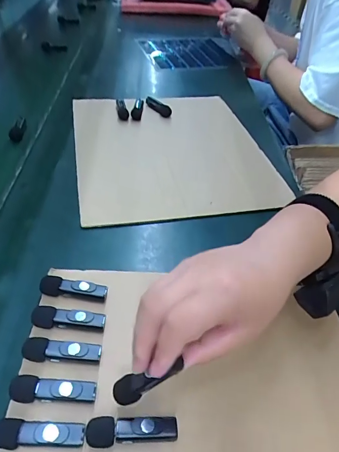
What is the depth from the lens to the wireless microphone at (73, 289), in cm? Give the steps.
Edges: (40, 283), (106, 295)
True span across the view ≈ 6.6 cm
Apparent span = √((106 - 40)² + (295 - 283)²) = 67 px
Focal length ≈ 350 px
Distance = focal length · true span / apparent span = 350 · 6.6 / 67 = 34.5 cm
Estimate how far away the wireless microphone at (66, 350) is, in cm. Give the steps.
Edges: (21, 349), (101, 350)
True span across the view ≈ 6.8 cm
Apparent span = √((101 - 21)² + (350 - 349)²) = 80 px
Distance = focal length · true span / apparent span = 350 · 6.8 / 80 = 29.8 cm
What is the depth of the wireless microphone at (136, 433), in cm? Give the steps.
Edges: (85, 432), (177, 432)
True span across the view ≈ 6.9 cm
Apparent span = 177 - 85 = 92 px
Distance = focal length · true span / apparent span = 350 · 6.9 / 92 = 26.2 cm
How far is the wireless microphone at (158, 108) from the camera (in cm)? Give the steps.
Edges: (146, 97), (170, 115)
True span across the view ≈ 5.7 cm
Apparent span = √((170 - 146)² + (115 - 97)²) = 30 px
Distance = focal length · true span / apparent span = 350 · 5.7 / 30 = 66.5 cm
